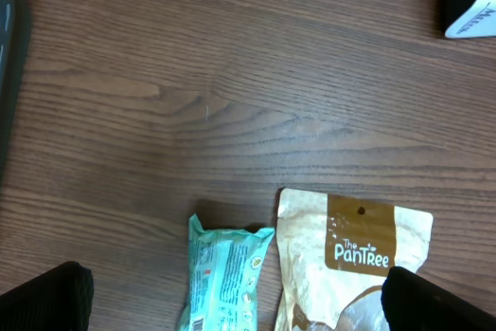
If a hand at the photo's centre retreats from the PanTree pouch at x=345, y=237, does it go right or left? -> left
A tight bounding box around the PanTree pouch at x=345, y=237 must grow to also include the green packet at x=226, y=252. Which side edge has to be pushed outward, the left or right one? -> left
